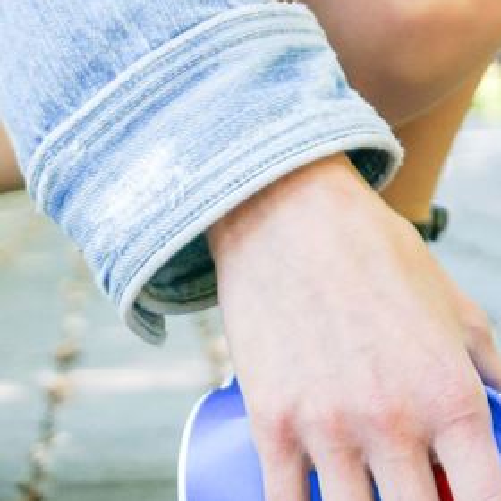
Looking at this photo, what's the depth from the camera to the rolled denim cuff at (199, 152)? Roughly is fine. 82 cm.
